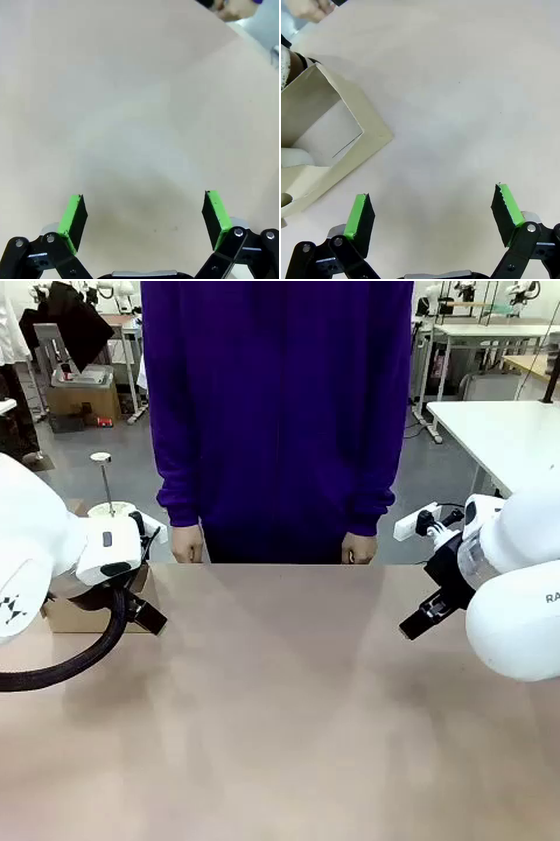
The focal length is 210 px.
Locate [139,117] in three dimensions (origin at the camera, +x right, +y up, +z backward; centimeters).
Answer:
(0.0, 2.7, -25.8)

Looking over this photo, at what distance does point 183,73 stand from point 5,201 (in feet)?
0.938

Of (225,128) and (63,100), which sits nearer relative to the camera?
(63,100)

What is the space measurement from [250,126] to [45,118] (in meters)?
0.281

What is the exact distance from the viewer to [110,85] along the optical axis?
0.257 metres

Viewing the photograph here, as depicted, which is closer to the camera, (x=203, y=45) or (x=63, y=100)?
(x=63, y=100)

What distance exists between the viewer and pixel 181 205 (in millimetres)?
254

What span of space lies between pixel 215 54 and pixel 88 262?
337 millimetres

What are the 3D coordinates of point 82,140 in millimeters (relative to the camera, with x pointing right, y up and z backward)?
(-67, -2, -245)

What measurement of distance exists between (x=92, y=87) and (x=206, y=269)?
0.764ft

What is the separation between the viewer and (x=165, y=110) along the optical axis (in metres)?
0.265

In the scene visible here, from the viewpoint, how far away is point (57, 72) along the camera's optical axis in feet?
0.817

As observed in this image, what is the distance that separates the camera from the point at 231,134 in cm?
27.6

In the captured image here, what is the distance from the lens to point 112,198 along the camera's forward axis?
242mm

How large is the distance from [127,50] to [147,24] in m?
0.058

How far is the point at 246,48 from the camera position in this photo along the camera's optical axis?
0.302 meters

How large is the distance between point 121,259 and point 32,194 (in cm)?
13.6

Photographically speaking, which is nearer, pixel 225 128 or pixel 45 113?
pixel 45 113

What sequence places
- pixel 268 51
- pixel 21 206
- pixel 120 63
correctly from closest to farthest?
pixel 21 206
pixel 120 63
pixel 268 51

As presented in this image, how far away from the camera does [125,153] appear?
0.823ft

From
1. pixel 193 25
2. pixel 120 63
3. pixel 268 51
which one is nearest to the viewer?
pixel 120 63

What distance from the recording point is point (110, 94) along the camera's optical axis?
0.256m

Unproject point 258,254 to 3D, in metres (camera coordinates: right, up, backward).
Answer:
(0.057, -0.054, -0.079)
